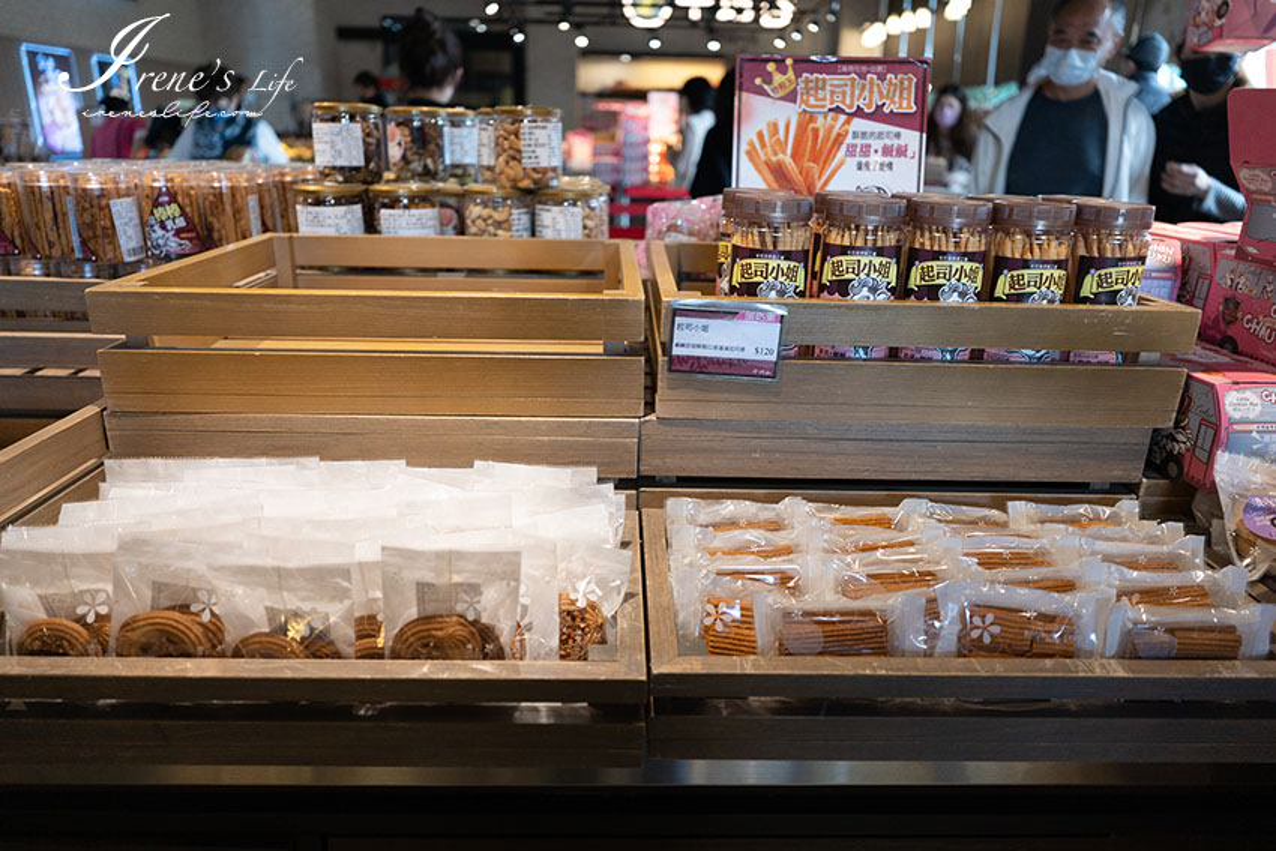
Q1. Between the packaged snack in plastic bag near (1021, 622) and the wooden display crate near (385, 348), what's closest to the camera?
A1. packaged snack in plastic bag

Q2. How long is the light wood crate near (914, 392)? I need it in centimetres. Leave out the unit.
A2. 44.2

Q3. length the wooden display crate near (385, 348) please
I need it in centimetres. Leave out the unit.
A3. 45.7

